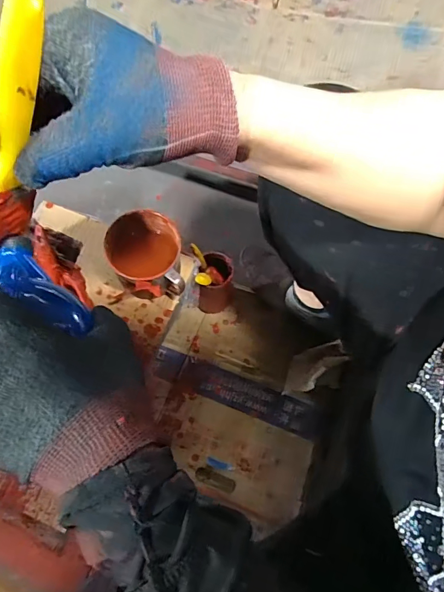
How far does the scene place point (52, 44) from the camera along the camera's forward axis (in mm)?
193

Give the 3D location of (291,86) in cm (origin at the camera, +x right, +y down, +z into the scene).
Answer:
(4.3, -13.1, 26.8)

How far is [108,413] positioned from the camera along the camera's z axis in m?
0.212

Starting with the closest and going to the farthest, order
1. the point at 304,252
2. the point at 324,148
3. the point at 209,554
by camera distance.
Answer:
the point at 209,554, the point at 324,148, the point at 304,252

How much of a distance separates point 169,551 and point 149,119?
21.6cm

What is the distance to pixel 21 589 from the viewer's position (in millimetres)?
613

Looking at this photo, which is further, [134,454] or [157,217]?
[157,217]

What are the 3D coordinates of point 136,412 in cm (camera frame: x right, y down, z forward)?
(-4.8, 6.6, 22.1)

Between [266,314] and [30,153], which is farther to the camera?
[266,314]

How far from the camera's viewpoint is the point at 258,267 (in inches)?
30.82

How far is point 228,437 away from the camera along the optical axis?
70.3 centimetres

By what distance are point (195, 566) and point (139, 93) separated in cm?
23.4

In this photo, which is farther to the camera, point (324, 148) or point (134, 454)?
point (324, 148)

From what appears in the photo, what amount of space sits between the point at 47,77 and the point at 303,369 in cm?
63.4

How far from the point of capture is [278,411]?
723 millimetres

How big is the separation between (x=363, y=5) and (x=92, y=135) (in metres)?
1.078

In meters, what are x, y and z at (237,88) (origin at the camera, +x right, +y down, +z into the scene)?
(0.009, -0.119, 0.245)

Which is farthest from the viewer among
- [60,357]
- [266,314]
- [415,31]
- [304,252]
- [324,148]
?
[415,31]

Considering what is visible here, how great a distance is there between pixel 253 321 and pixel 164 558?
609 millimetres

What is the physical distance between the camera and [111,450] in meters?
0.201

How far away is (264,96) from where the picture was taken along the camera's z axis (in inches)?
9.99

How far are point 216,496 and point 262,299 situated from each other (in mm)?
370

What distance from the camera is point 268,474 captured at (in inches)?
26.82
